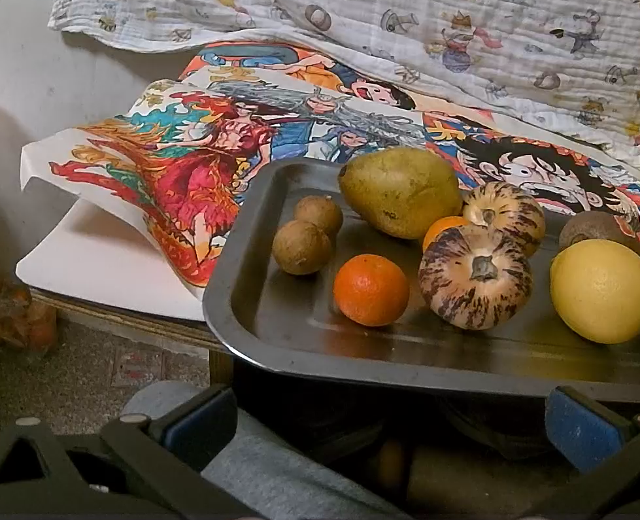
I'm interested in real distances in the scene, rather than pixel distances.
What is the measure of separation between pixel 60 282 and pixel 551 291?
25.8 cm

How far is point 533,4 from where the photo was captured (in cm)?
50.6

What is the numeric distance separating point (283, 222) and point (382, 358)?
11.2 centimetres

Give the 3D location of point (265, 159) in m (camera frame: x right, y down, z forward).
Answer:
(-0.041, -0.073, 0.349)

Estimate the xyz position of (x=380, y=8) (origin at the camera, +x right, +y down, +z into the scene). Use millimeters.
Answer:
(66, -314, 541)

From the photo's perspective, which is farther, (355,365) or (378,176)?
(378,176)

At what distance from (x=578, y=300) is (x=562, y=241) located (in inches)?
3.59

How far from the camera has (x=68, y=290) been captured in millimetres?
213

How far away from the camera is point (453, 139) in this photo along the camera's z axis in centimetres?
47.9

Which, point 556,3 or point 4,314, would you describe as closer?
point 556,3

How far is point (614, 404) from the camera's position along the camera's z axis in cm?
17.3

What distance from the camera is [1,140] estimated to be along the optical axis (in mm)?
761

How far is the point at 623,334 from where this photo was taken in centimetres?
20.9

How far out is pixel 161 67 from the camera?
25.66 inches

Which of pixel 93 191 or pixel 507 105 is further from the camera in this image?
pixel 507 105

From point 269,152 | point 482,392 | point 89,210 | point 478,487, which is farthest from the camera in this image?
point 478,487

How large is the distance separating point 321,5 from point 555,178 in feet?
1.179

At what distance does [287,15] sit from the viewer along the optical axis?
57.3 centimetres

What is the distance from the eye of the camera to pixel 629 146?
0.582 meters

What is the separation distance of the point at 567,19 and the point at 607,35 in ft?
0.208

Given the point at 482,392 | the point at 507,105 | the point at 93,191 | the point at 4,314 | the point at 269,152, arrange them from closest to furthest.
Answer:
the point at 482,392 → the point at 93,191 → the point at 269,152 → the point at 507,105 → the point at 4,314

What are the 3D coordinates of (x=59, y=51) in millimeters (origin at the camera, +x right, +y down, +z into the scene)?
(-437, -335, 654)

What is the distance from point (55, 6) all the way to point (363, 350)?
73.5 centimetres
